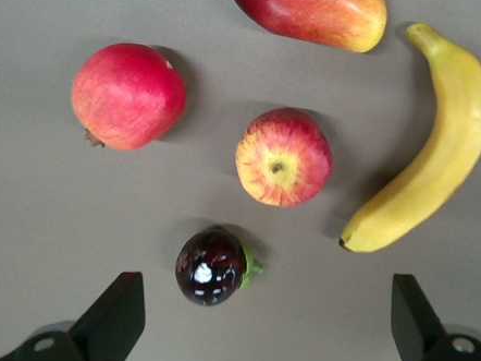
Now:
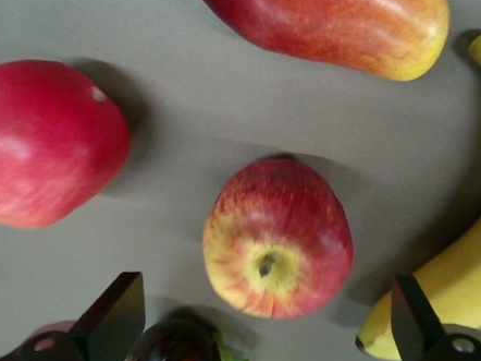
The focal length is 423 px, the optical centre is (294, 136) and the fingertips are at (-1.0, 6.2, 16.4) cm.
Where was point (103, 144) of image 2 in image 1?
[174, 94]
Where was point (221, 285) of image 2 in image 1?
[247, 180]
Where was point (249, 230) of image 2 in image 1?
[266, 143]
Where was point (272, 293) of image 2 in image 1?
[280, 186]
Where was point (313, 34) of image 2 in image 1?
[304, 21]
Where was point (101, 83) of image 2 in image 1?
[166, 61]
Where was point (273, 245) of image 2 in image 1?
[280, 152]
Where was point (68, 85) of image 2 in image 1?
[154, 57]
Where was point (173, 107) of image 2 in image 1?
[213, 77]
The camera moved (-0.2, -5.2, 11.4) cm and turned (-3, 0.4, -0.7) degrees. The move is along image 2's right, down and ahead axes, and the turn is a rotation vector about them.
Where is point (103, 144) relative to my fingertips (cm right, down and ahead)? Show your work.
In image 1: (174, 94)
Lens distortion: small
Corrected for the turn = (174, 94) rotated by (3, -0.4, 0.7) degrees = (171, 70)
Parallax in y = 70 - 144 = -74 px
Pixels from centre = 70 - 136 = -66 px
Depth = (focal length * move down - pixels from centre * move ahead) / parallax = (423 * (-5.2) - (-66) * 11.4) / (-74) = (-2199.6 - (-752.4)) / (-74) = -1447.2 / (-74) = 19.6 cm
Right of the camera = (x - centre x) * depth / focal length = (103 - 294) * 19.6 / 423 = -8.9 cm
Down from the camera = (y - centre y) * depth / focal length = (144 - 136) * 19.6 / 423 = 0.4 cm
Offset = (right, down, depth) - fingertips = (-8.9, 0.4, 19.6) - (-1.0, 6.2, 16.4) = (-7.9, -5.8, 3.2) cm
Is that point where the fingertips would close? no
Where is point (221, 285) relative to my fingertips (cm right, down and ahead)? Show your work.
In image 1: (247, 180)
Lens distortion: small
Corrected for the turn = (247, 180) rotated by (3, -0.4, 0.7) degrees = (244, 157)
Parallax in y = 157 - 285 = -128 px
Pixels from centre = 157 - 136 = 21 px
Depth = (focal length * move down - pixels from centre * move ahead) / parallax = (423 * (-5.2) - 21 * 11.4) / (-128) = (-2199.6 - 239.4) / (-128) = -2439 / (-128) = 19.1 cm
Right of the camera = (x - centre x) * depth / focal length = (221 - 294) * 19.1 / 423 = -3.3 cm
Down from the camera = (y - centre y) * depth / focal length = (285 - 136) * 19.1 / 423 = 6.7 cm
Offset = (right, down, depth) - fingertips = (-3.3, 6.7, 19.1) - (-1.0, 6.2, 16.4) = (-2.3, 0.5, 2.7) cm
Is that point where the fingertips would close? no
